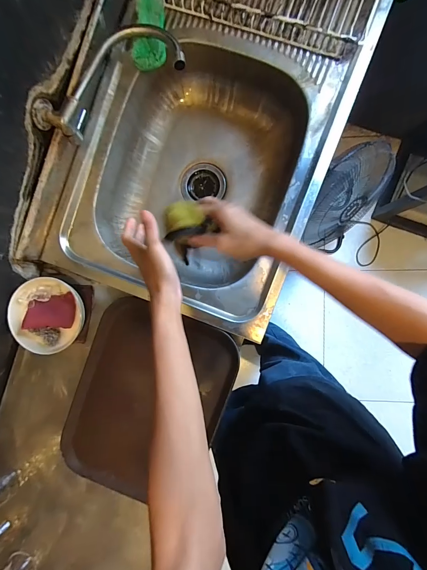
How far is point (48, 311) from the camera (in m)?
0.550
